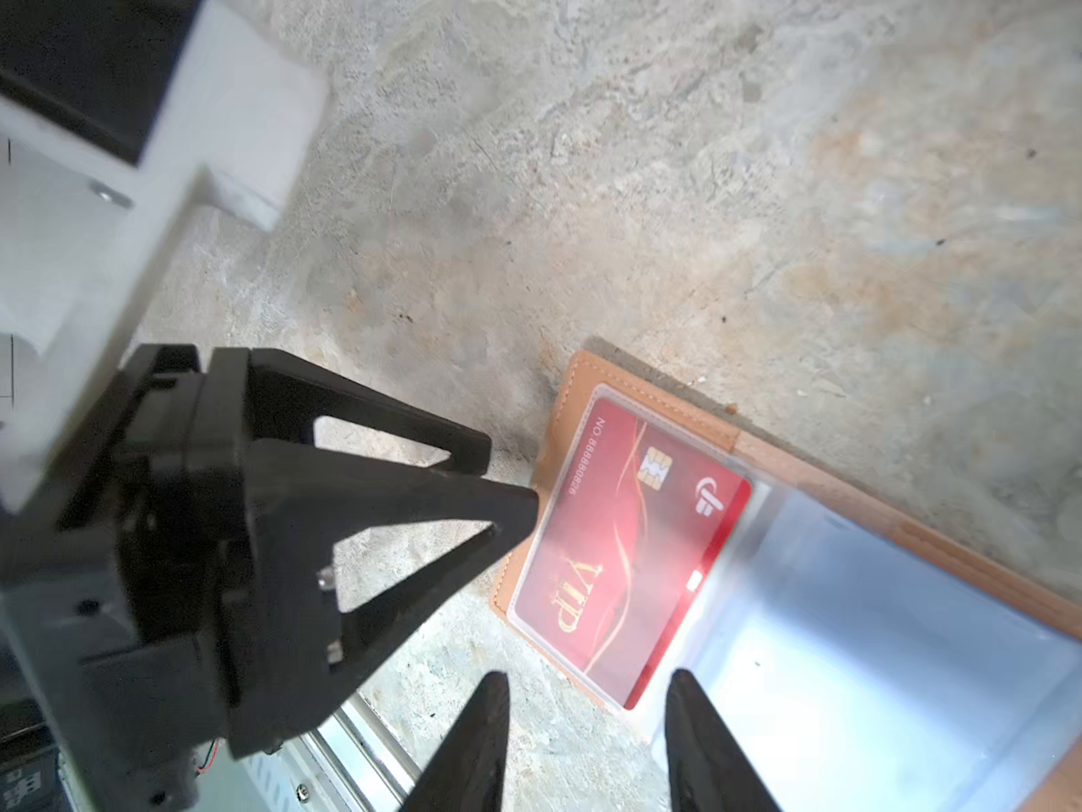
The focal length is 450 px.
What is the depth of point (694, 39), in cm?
13.2
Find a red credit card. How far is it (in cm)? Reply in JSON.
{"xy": [650, 505], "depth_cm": 14.4}
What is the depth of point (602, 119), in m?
0.148
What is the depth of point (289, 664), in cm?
10.0
